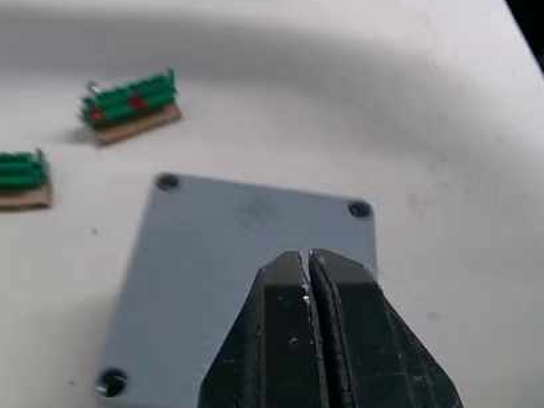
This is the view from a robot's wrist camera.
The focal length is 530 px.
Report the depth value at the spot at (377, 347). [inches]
It's roughly 2.6 inches from the lens.
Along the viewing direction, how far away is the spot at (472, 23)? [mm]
Estimated at 370 millimeters.
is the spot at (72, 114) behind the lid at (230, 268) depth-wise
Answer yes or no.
yes
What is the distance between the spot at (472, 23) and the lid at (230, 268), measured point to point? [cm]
Looks like 30.4 centimeters.
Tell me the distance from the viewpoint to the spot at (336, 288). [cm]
Depth: 7.6 centimeters.
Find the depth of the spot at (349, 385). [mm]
The spot at (349, 385) sits about 62 millimeters away.
